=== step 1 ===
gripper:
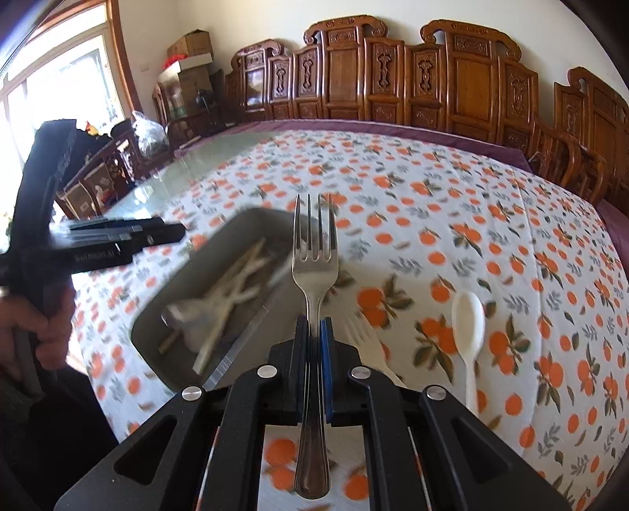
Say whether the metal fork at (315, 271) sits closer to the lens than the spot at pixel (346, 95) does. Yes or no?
Yes.

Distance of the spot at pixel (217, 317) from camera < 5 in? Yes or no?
No.

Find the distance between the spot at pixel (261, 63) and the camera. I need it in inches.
About 48.6 in.

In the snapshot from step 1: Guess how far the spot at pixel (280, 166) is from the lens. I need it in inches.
About 19.6 in.

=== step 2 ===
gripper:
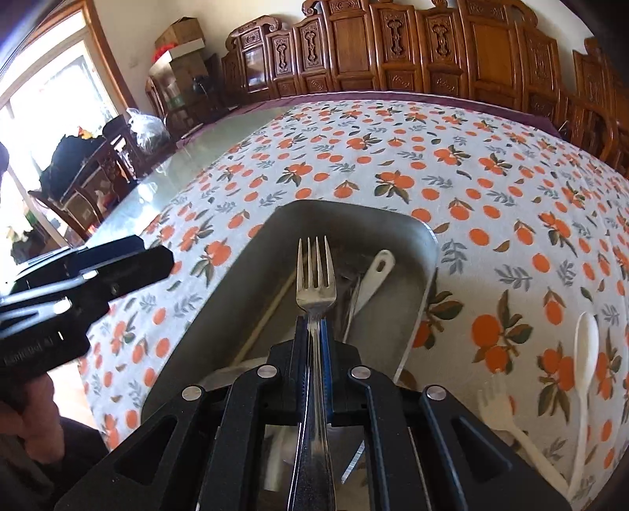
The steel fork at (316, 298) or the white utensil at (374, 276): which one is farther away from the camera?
The white utensil.

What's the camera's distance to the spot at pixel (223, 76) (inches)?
About 53.2 in.

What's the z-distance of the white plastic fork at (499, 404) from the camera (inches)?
About 4.0 in.

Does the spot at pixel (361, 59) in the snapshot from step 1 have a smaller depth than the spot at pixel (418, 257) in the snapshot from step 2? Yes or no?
No.

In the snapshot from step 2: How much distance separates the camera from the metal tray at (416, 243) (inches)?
About 6.0 in.

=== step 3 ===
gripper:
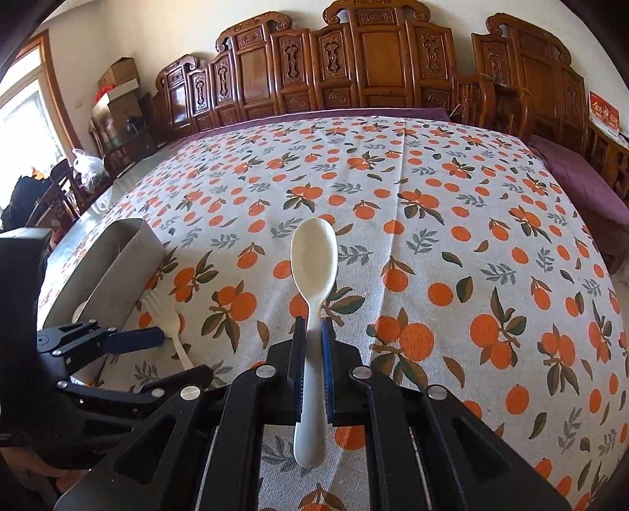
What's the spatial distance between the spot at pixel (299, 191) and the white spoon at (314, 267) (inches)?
About 6.8 in.

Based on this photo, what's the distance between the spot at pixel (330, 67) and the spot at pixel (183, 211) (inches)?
About 43.0 in.

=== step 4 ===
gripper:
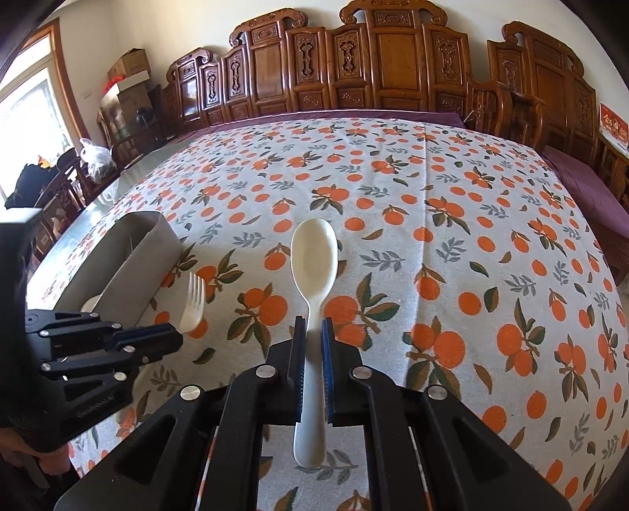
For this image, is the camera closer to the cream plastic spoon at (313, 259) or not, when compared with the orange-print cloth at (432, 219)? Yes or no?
Yes.

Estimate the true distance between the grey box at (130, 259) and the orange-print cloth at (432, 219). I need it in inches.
About 12.1 in.

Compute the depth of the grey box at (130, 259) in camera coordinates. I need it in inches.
About 7.3 in.

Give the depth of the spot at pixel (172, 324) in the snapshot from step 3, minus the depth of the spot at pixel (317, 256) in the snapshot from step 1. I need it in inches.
1.8 in.

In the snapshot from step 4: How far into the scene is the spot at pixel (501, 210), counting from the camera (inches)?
About 8.8 in.

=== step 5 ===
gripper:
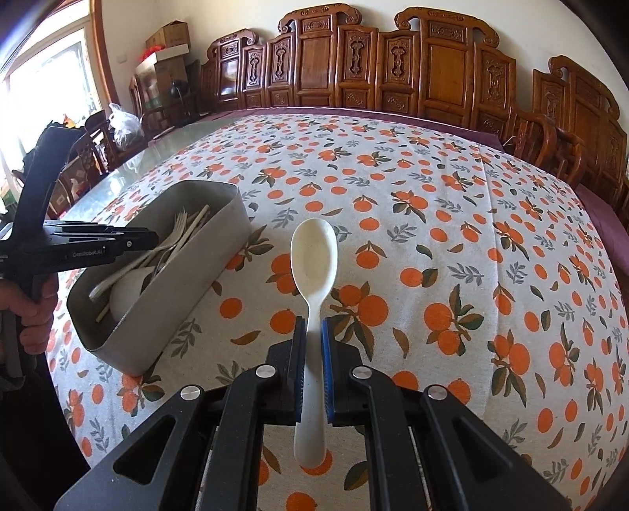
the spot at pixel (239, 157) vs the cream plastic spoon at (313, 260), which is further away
The spot at pixel (239, 157).

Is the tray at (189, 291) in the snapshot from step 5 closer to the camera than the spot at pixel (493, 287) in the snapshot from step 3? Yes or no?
No.

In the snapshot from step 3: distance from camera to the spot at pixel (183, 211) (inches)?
About 13.0 in.

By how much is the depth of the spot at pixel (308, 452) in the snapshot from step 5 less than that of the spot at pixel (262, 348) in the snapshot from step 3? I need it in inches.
3.0 in.

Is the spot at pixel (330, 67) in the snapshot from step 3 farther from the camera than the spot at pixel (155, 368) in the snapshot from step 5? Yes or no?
Yes.

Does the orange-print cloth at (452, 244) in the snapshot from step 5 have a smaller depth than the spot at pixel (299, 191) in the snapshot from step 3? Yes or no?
Yes.

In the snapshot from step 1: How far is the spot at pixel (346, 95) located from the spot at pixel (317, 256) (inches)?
About 53.3 in.

